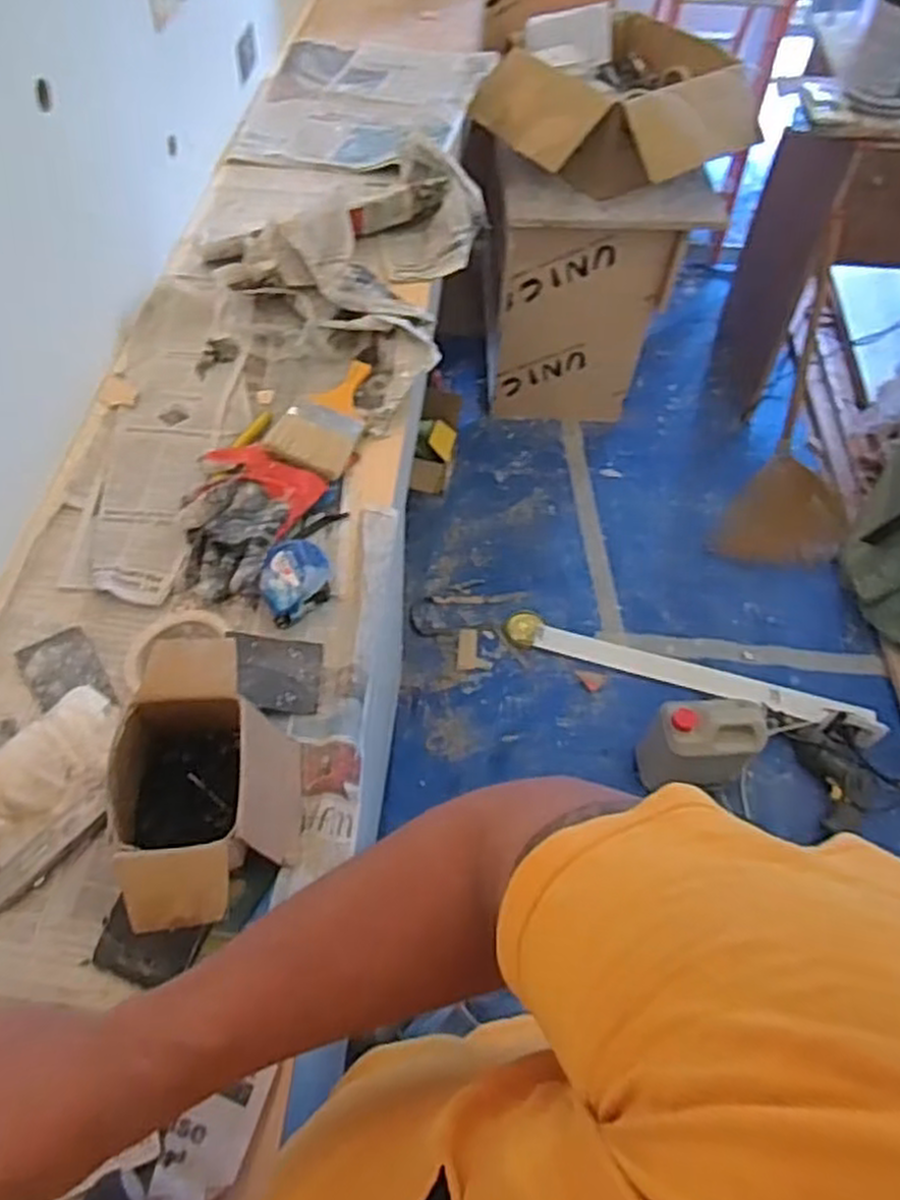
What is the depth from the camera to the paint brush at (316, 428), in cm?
98.4
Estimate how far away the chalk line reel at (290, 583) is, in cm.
82.8
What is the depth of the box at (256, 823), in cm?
66.2
